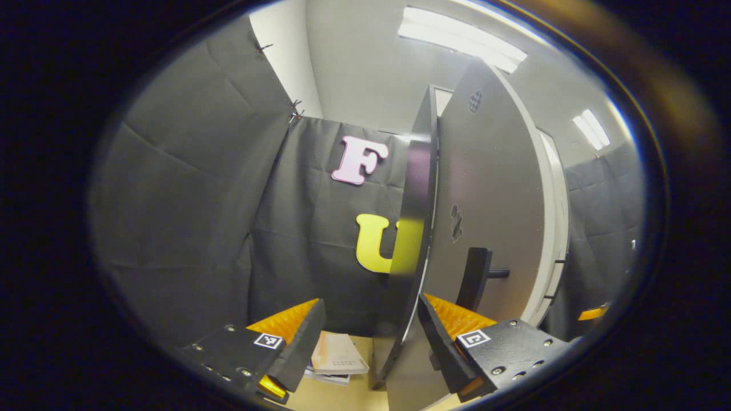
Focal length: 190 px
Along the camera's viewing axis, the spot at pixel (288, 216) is 857 mm out.
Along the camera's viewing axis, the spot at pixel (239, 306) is 583 mm out.
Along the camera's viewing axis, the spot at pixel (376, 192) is 990 mm out.
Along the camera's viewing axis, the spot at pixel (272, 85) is 721 mm out.
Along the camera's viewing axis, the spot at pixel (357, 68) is 1516 mm out.
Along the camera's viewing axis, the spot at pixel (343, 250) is 867 mm out.
